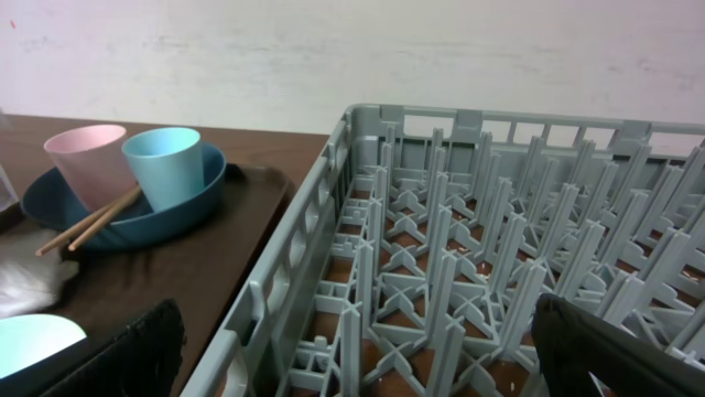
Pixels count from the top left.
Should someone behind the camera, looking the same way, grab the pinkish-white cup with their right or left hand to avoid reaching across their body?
left

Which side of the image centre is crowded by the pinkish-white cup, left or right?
left

